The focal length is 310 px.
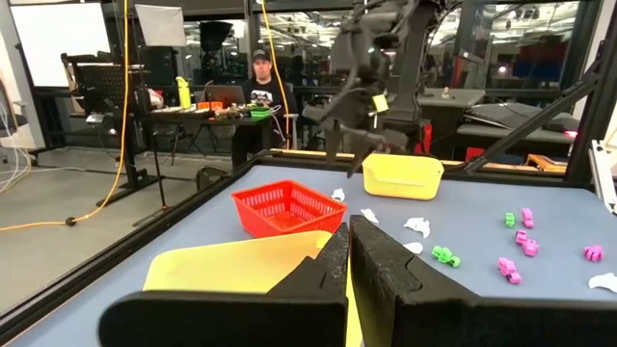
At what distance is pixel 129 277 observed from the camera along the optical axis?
1.240 ft

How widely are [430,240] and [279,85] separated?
233.4cm

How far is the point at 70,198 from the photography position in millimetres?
2711

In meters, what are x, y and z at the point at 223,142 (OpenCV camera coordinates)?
(-1.054, -0.415, 3.736)

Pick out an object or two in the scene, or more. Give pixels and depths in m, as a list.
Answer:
- person [260,71]: 2.520 m

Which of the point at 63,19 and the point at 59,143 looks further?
the point at 59,143

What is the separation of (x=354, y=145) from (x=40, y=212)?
294.3 centimetres

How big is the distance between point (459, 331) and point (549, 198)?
2.395 ft

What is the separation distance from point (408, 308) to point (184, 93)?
2668mm

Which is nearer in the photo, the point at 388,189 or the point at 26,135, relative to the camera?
the point at 388,189

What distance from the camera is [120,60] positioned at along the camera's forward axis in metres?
2.157

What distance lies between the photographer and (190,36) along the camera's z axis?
3528 millimetres

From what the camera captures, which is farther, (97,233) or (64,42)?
(64,42)

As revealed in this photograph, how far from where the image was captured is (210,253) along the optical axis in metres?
0.319

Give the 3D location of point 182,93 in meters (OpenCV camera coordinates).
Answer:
(-1.003, -0.654, 2.426)

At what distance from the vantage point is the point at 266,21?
330.7cm

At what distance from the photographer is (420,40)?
2.151 feet

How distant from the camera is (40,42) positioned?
344.8 cm
